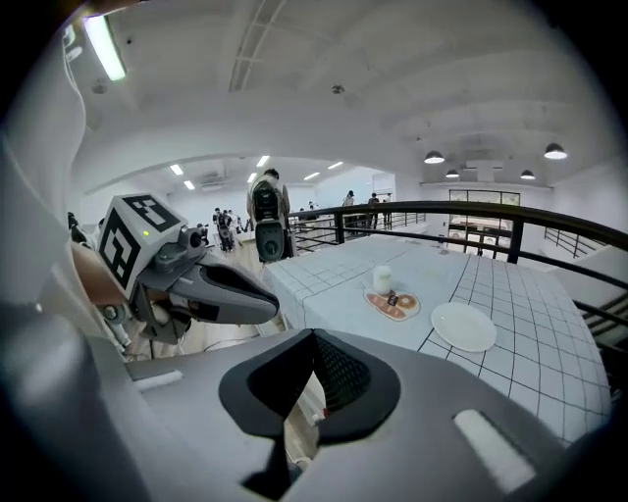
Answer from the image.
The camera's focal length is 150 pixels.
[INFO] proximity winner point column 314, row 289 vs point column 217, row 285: point column 217, row 285
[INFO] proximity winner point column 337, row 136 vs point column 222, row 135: point column 222, row 135
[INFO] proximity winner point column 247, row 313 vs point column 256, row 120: point column 247, row 313
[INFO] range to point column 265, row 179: 1.45 meters
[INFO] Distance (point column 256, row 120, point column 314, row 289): 2.77 meters
